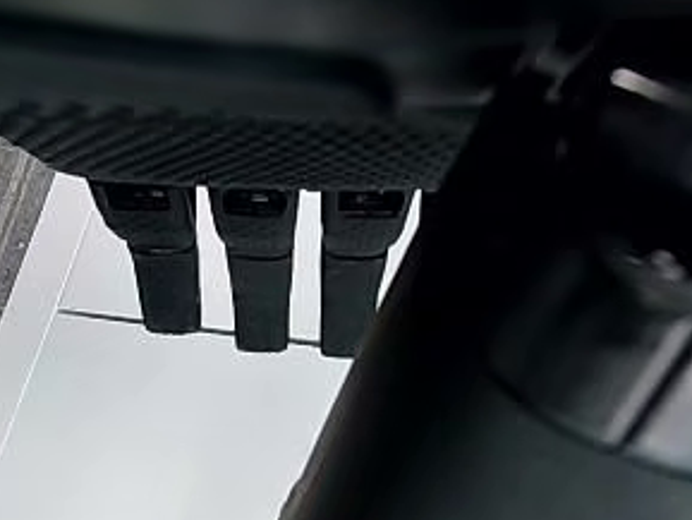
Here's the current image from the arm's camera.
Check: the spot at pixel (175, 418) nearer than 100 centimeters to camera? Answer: yes
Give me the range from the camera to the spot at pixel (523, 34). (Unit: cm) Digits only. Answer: 5.2
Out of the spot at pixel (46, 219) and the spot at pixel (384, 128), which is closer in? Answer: spot at pixel (384, 128)
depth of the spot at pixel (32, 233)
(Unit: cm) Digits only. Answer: 66.5
